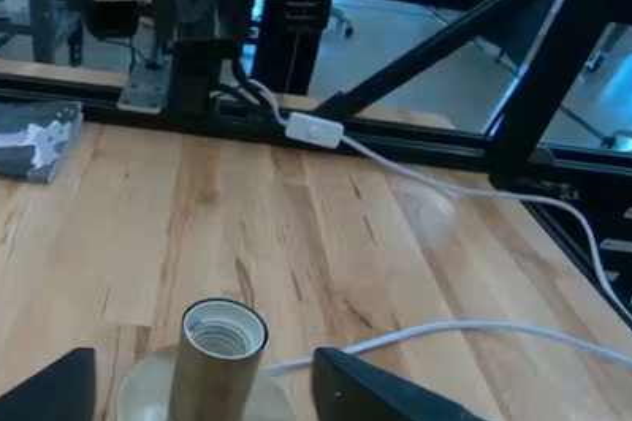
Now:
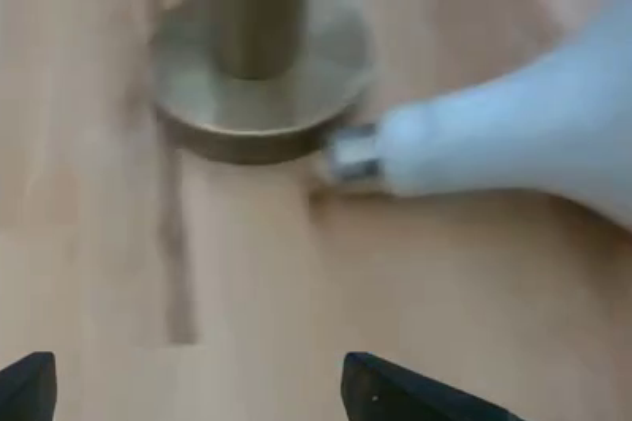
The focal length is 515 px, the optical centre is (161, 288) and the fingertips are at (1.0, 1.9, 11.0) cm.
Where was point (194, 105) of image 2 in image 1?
out of view
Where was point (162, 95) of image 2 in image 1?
out of view
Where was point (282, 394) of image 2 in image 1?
out of view
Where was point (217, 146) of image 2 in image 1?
out of view
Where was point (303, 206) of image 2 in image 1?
out of view
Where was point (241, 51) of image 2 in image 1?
[190, 412]
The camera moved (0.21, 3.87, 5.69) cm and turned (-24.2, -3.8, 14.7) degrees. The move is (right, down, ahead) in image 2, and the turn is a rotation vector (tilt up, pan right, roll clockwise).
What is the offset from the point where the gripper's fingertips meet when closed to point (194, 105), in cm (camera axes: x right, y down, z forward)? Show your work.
Same point in image 1: out of view, so can't triangulate
Depth ≈ 20.8 cm
Right of the camera = (x − centre x) × depth ÷ focal length = (194 − 161) × 20.8 ÷ 515 = 1.3 cm
Down from the camera = (y − centre y) × depth ÷ focal length = (105 − 288) × 20.8 ÷ 515 = -7.4 cm
From the fingertips = (right, down, depth) − fingertips = (1.3, -7.4, 20.8) − (1.0, 1.9, 11.0) = (0.3, -9.3, 9.8) cm
Between the fingers? no
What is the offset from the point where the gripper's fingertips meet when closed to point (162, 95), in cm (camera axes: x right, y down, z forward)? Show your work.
Same point in image 1: out of view, so can't triangulate
Depth ≈ 21.3 cm
Right of the camera = (x − centre x) × depth ÷ focal length = (162 − 161) × 21.3 ÷ 515 = 0.0 cm
Down from the camera = (y − centre y) × depth ÷ focal length = (95 − 288) × 21.3 ÷ 515 = -8.0 cm
From the fingertips = (right, down, depth) − fingertips = (0.0, -8.0, 21.3) − (1.0, 1.9, 11.0) = (-1.0, -9.9, 10.3) cm
Between the fingers? no
